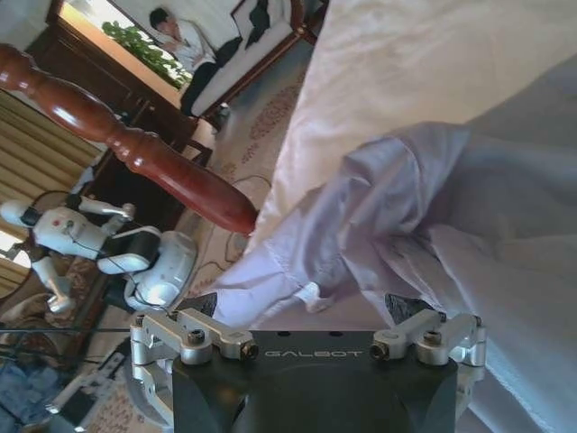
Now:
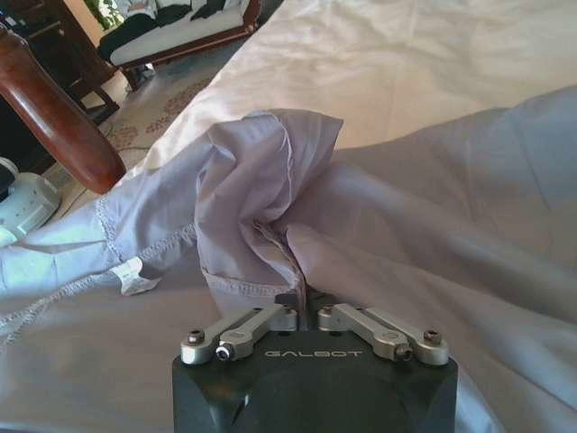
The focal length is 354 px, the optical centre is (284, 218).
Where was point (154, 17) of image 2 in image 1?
[214, 61]
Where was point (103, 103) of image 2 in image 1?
[199, 152]
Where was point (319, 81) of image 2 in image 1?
[405, 64]
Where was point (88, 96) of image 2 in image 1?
[185, 150]
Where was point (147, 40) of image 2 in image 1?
[215, 83]
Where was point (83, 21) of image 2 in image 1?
[161, 90]
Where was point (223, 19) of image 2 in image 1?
[273, 34]
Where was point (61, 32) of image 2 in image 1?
[152, 107]
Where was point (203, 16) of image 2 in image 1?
[255, 41]
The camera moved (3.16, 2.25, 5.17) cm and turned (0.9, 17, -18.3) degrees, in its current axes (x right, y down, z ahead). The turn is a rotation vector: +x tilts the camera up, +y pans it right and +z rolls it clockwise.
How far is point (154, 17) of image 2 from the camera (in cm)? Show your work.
Same point in image 1: (214, 61)
Lens distortion: small
Without the rotation = (214, 61) rotated by (-0.9, -17, 18.3) degrees = (157, 22)
Disparity in y = 22 − 17 = 5 px, too small to triangulate
Depth ≈ 347.1 cm
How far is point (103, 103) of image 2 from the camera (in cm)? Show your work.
Same point in image 1: (199, 152)
Lens distortion: small
Without the rotation = (199, 152) rotated by (-0.9, -17, 18.3) degrees = (107, 107)
Disparity in x = 107 − 103 = 4 px, too small to triangulate
Depth ≈ 345.3 cm
